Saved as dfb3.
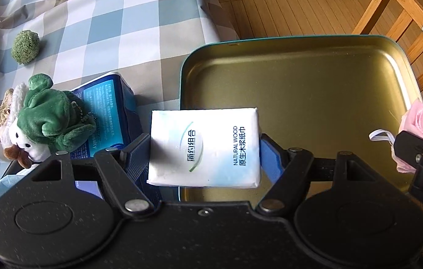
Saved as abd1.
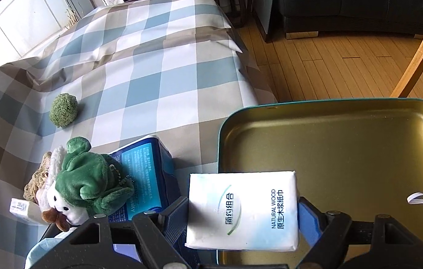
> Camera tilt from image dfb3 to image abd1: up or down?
Up
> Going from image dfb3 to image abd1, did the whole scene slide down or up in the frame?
Down
